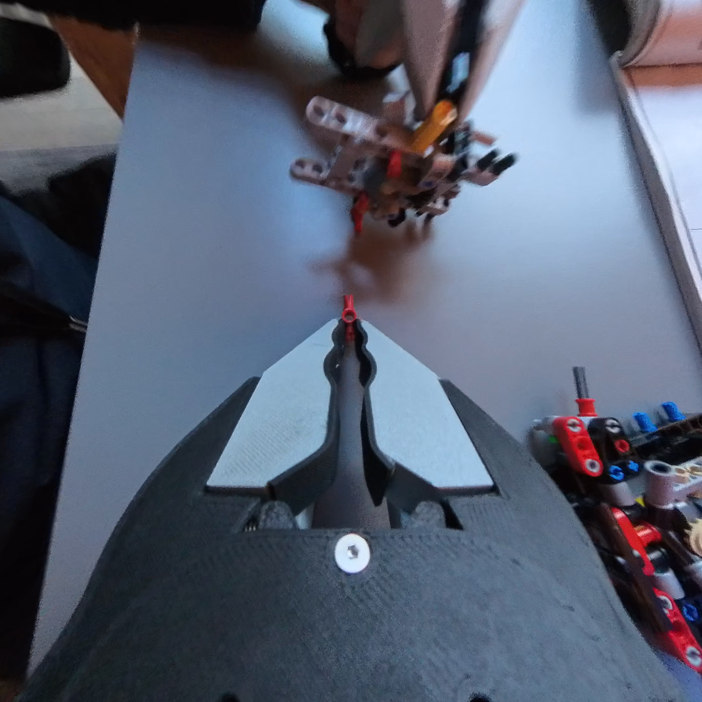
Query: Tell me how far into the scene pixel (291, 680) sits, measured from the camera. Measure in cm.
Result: Roughly 3.8 cm
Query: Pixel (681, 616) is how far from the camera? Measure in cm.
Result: Roughly 10.3 cm
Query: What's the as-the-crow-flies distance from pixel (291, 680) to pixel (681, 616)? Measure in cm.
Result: Roughly 14.8 cm
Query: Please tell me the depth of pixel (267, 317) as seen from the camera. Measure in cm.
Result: Roughly 16.3 cm
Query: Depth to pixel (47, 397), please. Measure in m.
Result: Roughly 0.192 m
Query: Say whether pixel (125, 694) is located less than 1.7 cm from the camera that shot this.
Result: Nope
